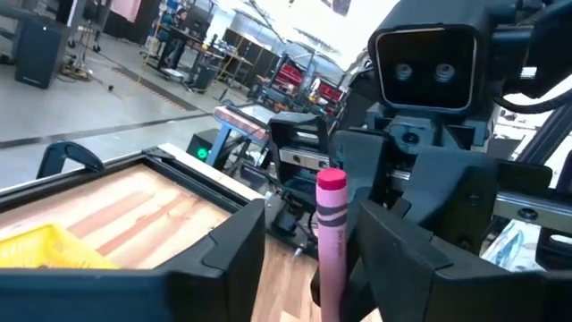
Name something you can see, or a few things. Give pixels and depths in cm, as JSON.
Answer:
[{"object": "crayon", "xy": [332, 224], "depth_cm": 8.4}]

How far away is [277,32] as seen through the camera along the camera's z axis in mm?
4982

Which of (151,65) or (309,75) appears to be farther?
(151,65)

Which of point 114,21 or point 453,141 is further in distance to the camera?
point 114,21

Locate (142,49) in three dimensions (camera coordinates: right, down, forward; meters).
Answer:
(-2.845, -2.226, 5.618)

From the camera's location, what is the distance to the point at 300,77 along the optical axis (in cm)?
385.9

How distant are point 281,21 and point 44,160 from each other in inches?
198.53

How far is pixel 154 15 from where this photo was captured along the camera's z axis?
5.404 m

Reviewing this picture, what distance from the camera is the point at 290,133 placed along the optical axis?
0.613 ft

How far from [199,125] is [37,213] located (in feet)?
13.395

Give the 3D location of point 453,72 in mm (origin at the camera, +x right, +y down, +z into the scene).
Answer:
(76, -42, 132)

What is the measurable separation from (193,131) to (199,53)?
212.0 cm

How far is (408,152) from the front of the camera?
0.484 feet

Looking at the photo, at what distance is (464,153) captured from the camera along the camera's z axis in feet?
0.382

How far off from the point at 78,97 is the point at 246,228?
12.585 feet

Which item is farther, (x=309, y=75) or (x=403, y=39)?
(x=309, y=75)

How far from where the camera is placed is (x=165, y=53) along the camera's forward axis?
5.358m

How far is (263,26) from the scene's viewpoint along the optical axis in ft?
16.585
